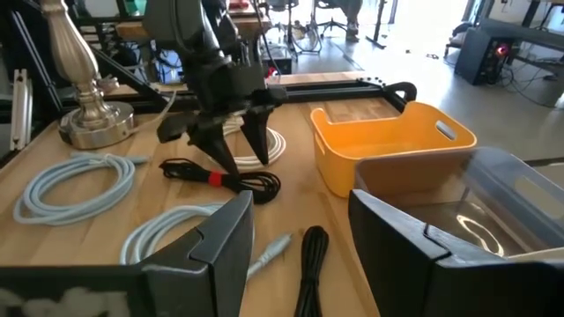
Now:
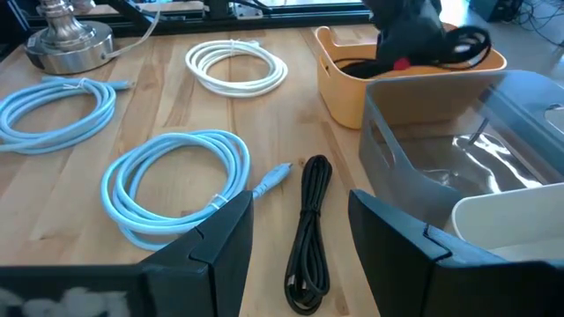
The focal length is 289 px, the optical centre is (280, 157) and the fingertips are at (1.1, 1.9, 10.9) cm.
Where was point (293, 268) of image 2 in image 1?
out of view
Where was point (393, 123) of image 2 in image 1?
[382, 194]
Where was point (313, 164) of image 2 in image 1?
[311, 234]
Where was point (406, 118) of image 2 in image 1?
[394, 189]
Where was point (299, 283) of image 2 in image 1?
out of view
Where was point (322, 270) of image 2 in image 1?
out of view
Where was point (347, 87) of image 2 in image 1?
[339, 164]
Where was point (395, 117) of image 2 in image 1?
[383, 188]
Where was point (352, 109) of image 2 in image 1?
[345, 182]
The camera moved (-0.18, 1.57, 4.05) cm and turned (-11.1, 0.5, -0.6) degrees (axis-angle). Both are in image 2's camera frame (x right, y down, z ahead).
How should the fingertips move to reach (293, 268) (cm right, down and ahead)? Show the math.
In image 1: out of view, so can't triangulate
Depth by eye ~ 21.7 cm
Right of the camera = (x - centre x) * depth / focal length = (293 - 280) * 21.7 / 289 = 1.0 cm
Down from the camera = (y - centre y) * depth / focal length = (268 - 157) * 21.7 / 289 = 8.3 cm
Offset = (right, down, depth) - fingertips = (1.0, 8.3, 21.7) - (1.1, 1.9, 10.9) = (-0.1, 6.4, 10.8) cm
Between the fingers? no
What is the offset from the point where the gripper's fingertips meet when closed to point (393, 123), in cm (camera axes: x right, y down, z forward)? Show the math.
In image 1: (382, 194)
Lens distortion: small
With the camera's turn undone = (382, 194) rotated by (11.1, -0.5, 0.6) degrees = (378, 139)
Shift in y = 139 - 123 = 16 px
Pixels from centre = 139 - 157 = -18 px
Depth = (focal length * move down - pixels from centre * move ahead) / shift = (289 * 1.57 - (-18) * 4.05) / 16 = (453.73 - (-72.9)) / 16 = 526.63 / 16 = 32.9 cm
Right of the camera = (x - centre x) * depth / focal length = (393 - 280) * 32.9 / 289 = 12.9 cm
Down from the camera = (y - centre y) * depth / focal length = (123 - 157) * 32.9 / 289 = -3.9 cm
Offset = (right, down, depth) - fingertips = (12.9, -3.9, 32.9) - (1.1, 1.9, 10.9) = (11.8, -5.8, 22.0) cm
Between the fingers? no
